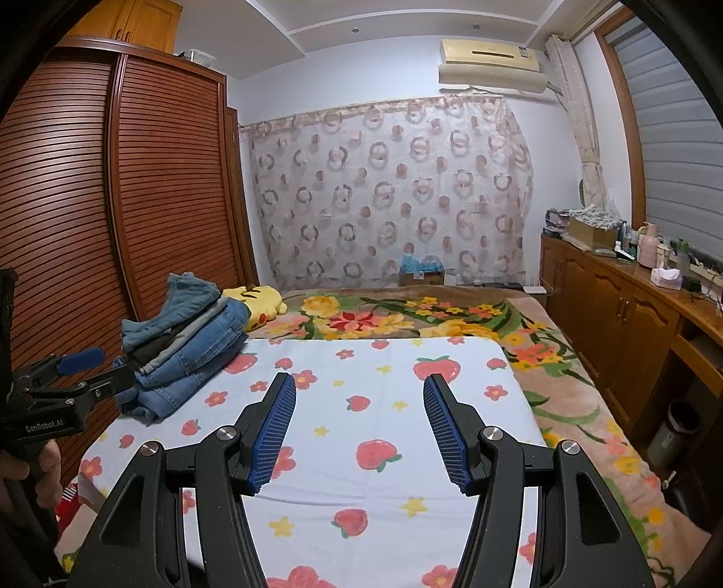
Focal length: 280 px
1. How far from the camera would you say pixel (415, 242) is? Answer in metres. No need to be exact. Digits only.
2.13
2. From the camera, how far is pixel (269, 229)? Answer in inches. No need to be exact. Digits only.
90
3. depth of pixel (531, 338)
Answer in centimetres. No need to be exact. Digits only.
102
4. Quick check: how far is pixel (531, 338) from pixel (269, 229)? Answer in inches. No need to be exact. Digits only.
81
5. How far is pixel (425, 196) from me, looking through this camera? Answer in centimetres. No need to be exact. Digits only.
200
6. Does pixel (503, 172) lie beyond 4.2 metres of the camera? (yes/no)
no
